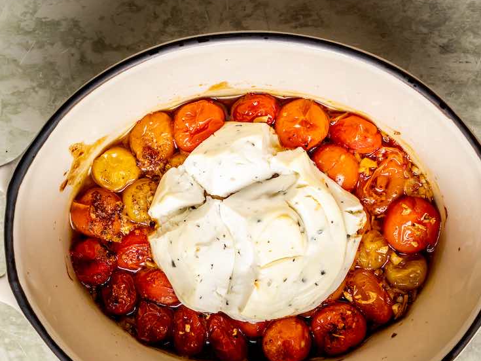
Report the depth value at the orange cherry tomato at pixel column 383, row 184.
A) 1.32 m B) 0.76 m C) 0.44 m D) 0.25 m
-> C) 0.44 m
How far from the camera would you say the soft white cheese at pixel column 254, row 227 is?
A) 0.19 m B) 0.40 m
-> B) 0.40 m
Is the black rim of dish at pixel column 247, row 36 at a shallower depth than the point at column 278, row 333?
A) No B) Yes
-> B) Yes
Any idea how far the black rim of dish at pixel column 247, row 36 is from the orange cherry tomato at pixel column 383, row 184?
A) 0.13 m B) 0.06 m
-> A) 0.13 m
